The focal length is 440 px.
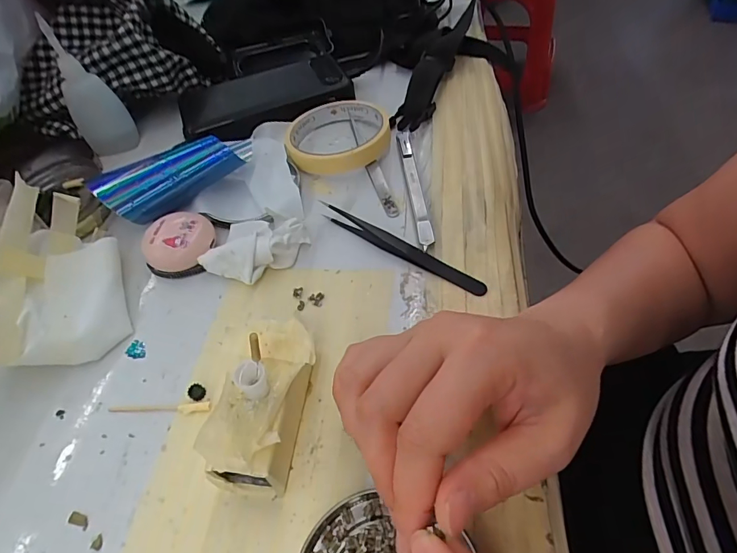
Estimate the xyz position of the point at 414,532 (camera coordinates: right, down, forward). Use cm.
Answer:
(1.6, 8.7, 15.1)

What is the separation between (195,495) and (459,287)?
18.6 centimetres

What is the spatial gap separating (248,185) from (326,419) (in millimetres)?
201

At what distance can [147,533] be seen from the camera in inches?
8.27

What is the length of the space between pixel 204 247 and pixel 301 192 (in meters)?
0.085

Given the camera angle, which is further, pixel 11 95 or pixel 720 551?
pixel 11 95

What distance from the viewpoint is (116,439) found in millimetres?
240

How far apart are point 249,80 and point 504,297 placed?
318 mm

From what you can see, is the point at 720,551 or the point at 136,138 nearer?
the point at 720,551

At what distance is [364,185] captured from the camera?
35.4 cm

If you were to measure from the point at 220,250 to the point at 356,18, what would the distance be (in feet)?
1.116

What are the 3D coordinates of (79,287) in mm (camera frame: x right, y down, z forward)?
(-184, 7, 280)

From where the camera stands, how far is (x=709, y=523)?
25.3cm

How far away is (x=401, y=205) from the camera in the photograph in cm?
33.3

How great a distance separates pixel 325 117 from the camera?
40.3cm

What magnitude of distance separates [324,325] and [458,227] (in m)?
0.117

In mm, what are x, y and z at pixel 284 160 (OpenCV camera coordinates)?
(-70, -96, 363)

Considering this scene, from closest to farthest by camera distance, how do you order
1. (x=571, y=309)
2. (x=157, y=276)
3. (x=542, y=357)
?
(x=542, y=357) → (x=571, y=309) → (x=157, y=276)

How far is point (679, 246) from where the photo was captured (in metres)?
0.304

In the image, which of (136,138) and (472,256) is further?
(136,138)

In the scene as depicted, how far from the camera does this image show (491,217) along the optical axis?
313mm

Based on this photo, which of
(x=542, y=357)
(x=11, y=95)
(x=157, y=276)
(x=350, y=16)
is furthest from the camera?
(x=350, y=16)

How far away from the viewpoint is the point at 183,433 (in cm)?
23.8
